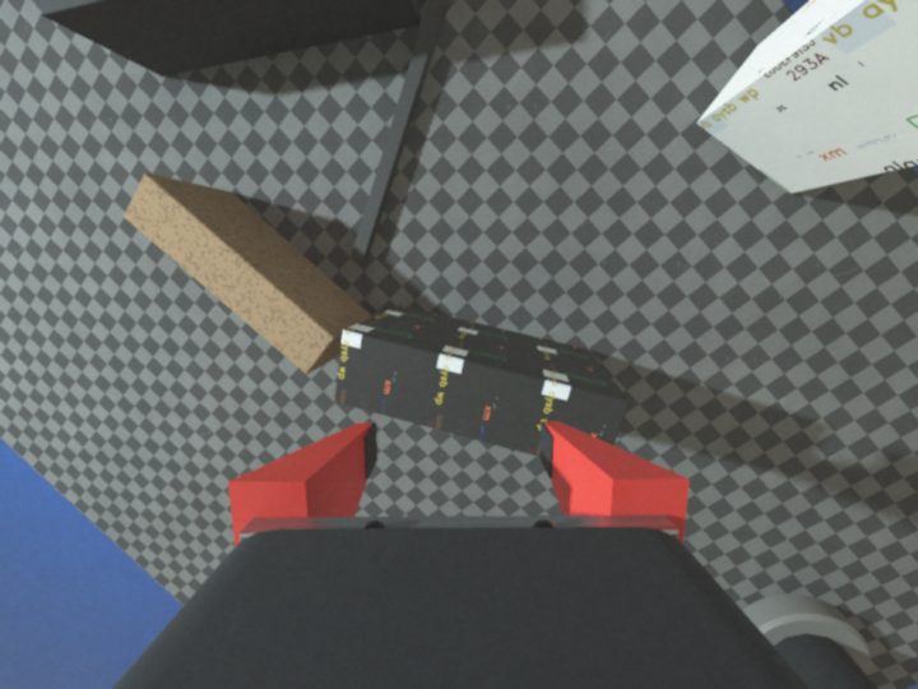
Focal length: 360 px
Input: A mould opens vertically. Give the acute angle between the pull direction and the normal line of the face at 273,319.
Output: Approximately 0°
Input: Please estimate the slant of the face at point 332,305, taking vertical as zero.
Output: Approximately 0°
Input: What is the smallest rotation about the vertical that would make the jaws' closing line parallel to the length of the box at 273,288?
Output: Approximately 41°
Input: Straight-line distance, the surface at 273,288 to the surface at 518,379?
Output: Approximately 6 inches
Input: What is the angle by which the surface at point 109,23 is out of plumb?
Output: Approximately 0°
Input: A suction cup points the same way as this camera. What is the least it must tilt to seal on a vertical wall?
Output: Approximately 74°
